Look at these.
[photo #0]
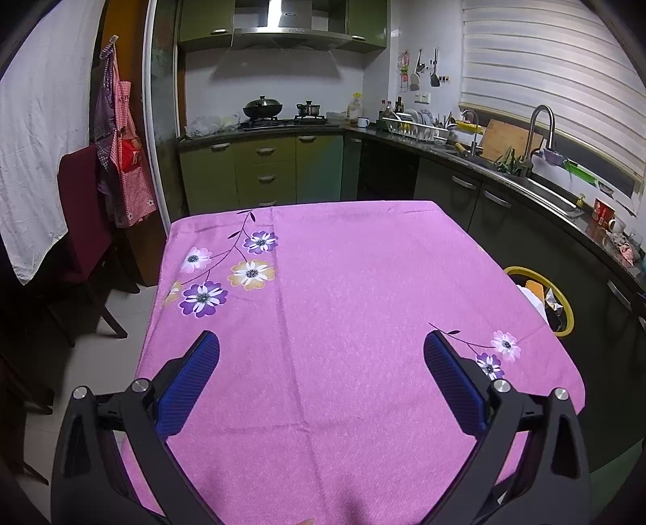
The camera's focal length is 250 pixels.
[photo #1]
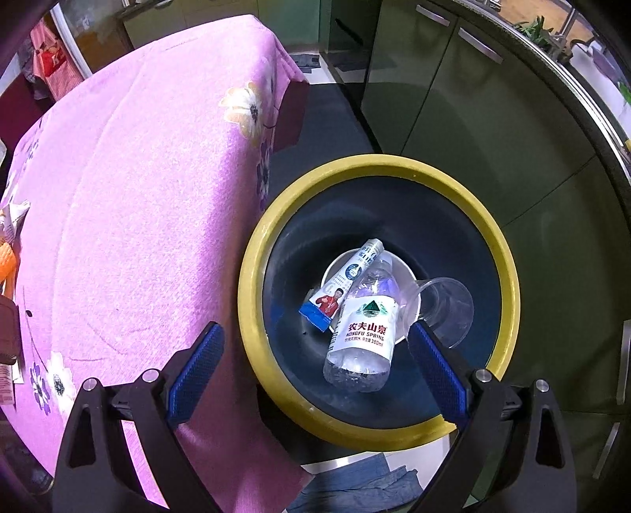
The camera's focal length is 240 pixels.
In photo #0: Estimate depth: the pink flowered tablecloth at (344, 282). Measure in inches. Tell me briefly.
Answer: Maybe 14.1 inches.
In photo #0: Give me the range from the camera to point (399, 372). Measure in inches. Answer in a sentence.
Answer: It's roughly 9.5 inches from the lens.
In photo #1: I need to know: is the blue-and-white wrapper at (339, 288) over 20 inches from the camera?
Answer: No.
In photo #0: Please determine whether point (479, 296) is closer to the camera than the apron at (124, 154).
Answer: Yes.
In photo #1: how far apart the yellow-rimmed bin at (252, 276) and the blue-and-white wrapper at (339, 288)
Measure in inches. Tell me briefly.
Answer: Roughly 5.5 inches.
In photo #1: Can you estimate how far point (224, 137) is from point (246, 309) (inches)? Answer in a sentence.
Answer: They're about 4.5 inches apart.
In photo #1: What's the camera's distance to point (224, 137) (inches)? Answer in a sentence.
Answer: It's roughly 5.4 inches from the lens.
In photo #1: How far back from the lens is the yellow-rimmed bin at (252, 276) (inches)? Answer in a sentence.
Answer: It's about 6.1 inches away.
